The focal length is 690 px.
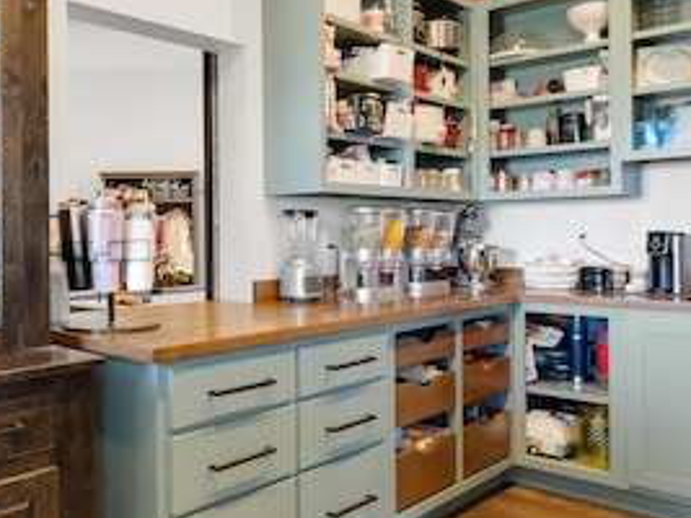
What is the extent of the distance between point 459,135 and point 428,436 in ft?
5.47

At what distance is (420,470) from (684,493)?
3.43 feet

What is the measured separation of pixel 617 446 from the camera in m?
3.10

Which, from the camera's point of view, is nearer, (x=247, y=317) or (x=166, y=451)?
(x=166, y=451)

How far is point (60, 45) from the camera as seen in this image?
2.06 m

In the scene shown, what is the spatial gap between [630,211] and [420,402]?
5.38 ft

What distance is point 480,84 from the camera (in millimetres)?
3753

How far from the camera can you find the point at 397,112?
3193 mm

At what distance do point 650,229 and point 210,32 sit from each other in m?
2.28

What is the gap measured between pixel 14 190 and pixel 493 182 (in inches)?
108

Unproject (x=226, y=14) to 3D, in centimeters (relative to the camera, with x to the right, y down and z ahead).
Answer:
(-49, -99, 273)

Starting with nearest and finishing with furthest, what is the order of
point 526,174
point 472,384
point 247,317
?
point 247,317
point 472,384
point 526,174

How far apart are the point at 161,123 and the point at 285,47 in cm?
102

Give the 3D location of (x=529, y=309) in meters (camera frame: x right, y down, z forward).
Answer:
(0.78, 0.22, 3.35)

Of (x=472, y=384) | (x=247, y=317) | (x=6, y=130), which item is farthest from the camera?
(x=472, y=384)

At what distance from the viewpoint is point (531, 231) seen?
12.8 ft

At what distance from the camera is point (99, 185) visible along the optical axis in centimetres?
349

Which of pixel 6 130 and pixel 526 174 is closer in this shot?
pixel 6 130

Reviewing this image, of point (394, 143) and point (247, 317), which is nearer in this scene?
point (247, 317)

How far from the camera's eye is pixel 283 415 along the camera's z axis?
2038 millimetres

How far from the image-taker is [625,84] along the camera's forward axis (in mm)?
3367

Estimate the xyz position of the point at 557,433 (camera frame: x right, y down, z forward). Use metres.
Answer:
(0.87, 0.75, 3.26)

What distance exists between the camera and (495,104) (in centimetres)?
376
